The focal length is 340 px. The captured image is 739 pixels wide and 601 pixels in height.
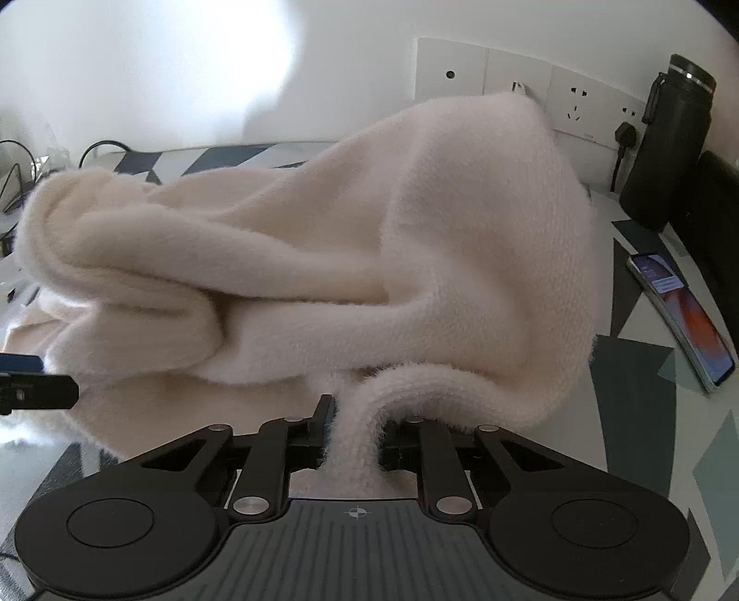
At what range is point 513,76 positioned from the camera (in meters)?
0.323

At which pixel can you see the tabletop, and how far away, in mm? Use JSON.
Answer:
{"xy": [647, 407], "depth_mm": 192}

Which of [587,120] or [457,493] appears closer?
[457,493]

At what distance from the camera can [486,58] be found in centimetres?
31.5

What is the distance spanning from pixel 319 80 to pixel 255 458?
45.8 centimetres

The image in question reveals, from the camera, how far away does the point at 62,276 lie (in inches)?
5.30

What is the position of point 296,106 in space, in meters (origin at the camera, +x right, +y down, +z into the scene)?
(-0.081, -0.291, 0.407)

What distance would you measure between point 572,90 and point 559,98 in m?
0.024

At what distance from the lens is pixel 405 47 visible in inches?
12.80

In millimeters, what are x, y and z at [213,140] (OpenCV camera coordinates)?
(-221, -276, 455)

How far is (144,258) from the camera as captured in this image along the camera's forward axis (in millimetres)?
149

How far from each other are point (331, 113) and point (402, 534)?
479 mm

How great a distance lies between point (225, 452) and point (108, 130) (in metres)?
0.662

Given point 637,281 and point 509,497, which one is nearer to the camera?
point 509,497

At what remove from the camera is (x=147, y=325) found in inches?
6.06

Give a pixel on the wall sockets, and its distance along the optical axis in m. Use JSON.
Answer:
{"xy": [573, 101], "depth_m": 0.324}

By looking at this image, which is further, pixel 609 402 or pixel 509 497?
pixel 609 402

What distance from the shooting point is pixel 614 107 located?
0.307 meters

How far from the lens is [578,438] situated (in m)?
0.184
